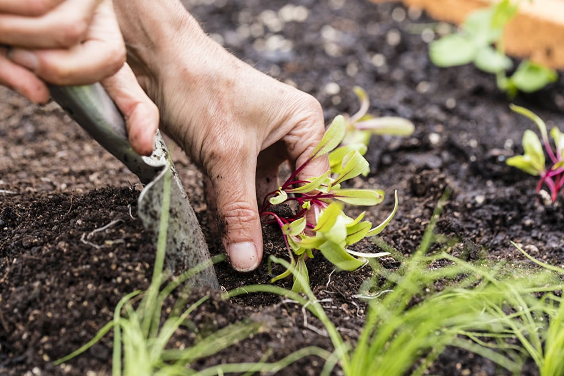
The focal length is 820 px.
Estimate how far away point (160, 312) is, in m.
0.376
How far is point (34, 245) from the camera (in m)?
0.408
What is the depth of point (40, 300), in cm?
38.2
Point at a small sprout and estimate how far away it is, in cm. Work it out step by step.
Location: (326, 210)
Edge pixels: (303, 289), (343, 116)
Size in the image = √((343 − 303)² + (289 − 116)²) = 178 px
True size ≈ 9.3 cm
Depth = focal length × true size ÷ size in the image = 820 × 9.3 ÷ 178 = 42.8 cm
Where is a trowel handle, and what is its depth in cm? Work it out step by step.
Location: (103, 124)
Edge pixels: (55, 86), (153, 177)
Size in the image = √((153 − 55)² + (177 − 86)²) = 134 px
True size ≈ 6.2 cm
Depth = focal length × true size ÷ size in the image = 820 × 6.2 ÷ 134 = 37.9 cm
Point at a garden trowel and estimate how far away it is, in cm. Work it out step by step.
Location: (148, 174)
Edge pixels: (77, 87), (218, 288)
Size in the image = √((218 − 77)² + (288 − 87)²) = 246 px
True size ≈ 11.8 cm
Depth = focal length × true size ÷ size in the image = 820 × 11.8 ÷ 246 = 39.3 cm
